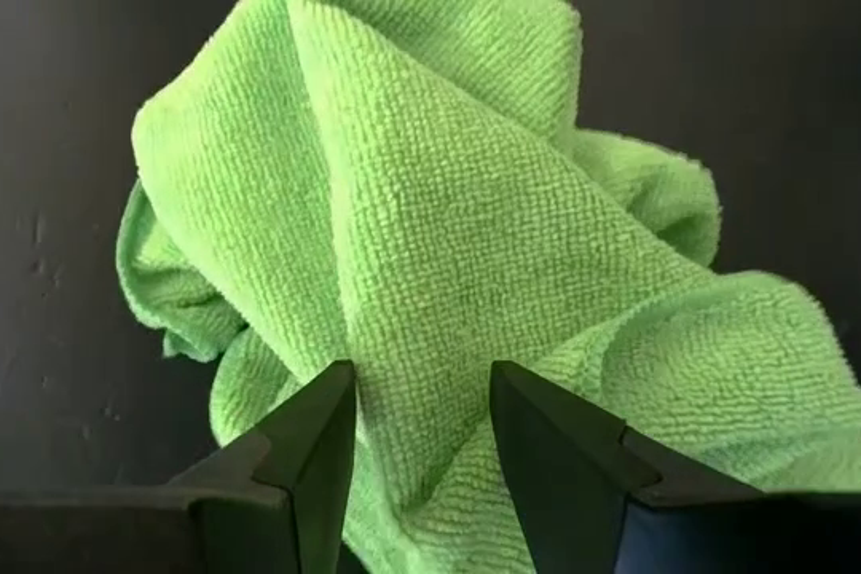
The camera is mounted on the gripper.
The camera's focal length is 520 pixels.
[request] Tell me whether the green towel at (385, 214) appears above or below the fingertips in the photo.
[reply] above
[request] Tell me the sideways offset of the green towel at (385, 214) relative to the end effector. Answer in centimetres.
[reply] 0.9 centimeters left
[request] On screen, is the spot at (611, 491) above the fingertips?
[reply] no
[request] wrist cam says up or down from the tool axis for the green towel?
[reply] up
